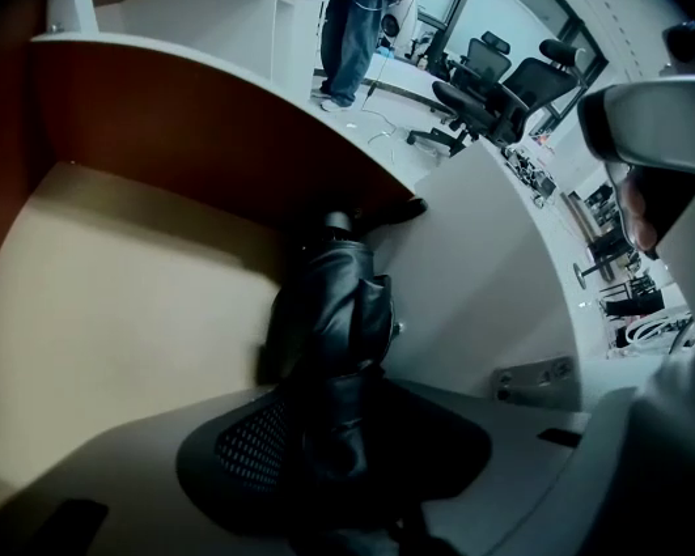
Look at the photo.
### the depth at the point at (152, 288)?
Around 9 cm

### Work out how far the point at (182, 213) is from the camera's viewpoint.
Around 12 cm

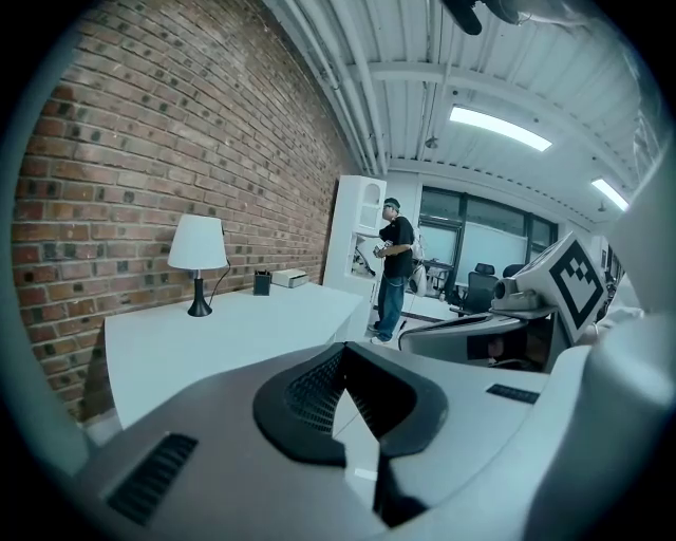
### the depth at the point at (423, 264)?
Around 169 cm

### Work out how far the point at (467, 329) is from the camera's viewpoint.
Around 10 cm

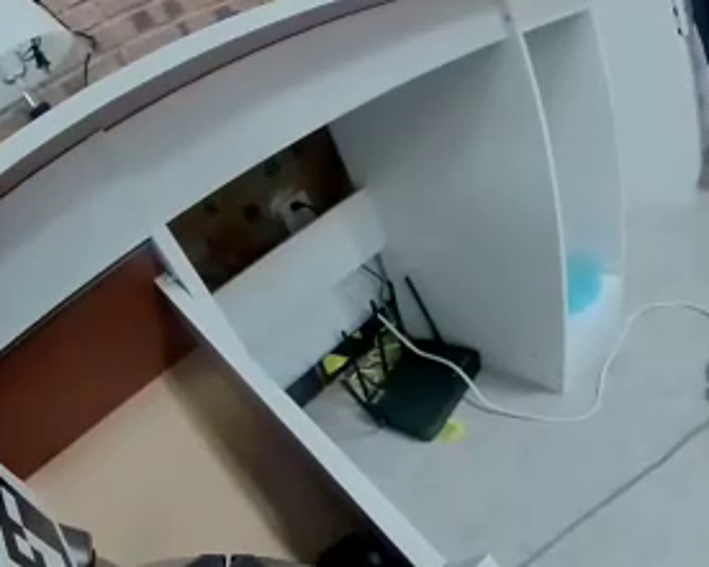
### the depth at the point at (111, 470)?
Around 26 cm

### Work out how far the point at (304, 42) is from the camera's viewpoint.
Around 30 cm

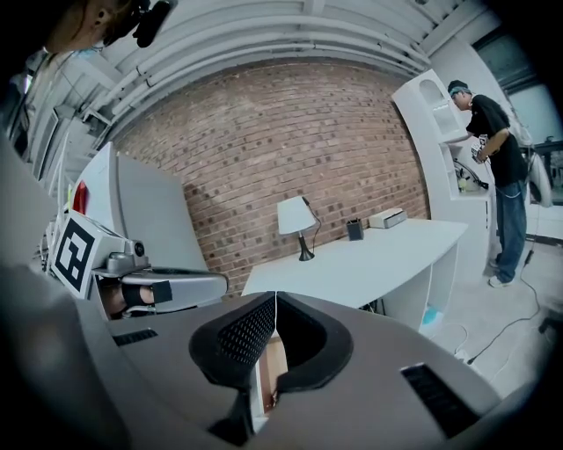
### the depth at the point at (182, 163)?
Around 81 cm

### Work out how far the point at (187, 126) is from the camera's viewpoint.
Around 78 cm

